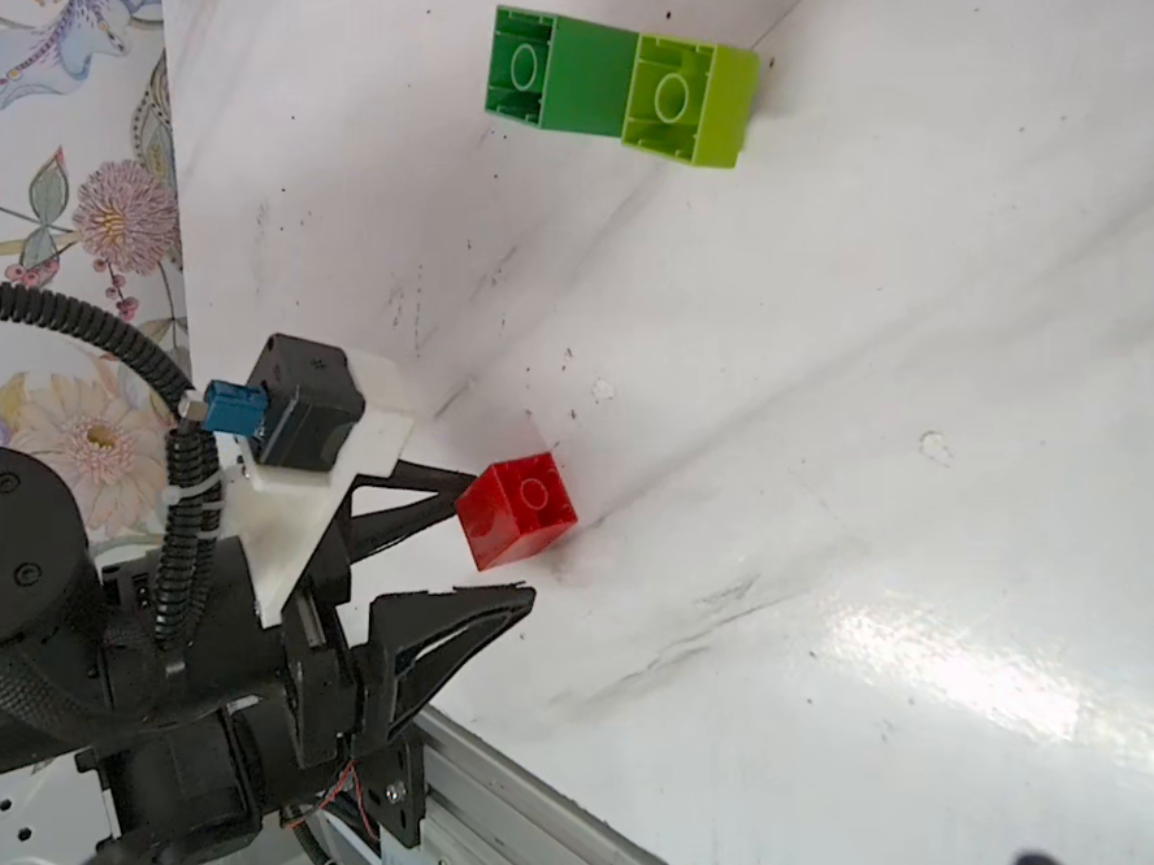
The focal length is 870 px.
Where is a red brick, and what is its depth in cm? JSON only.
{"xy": [516, 508], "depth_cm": 37.0}
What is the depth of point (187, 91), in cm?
66.9
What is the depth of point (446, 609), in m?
0.319
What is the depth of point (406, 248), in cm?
45.8
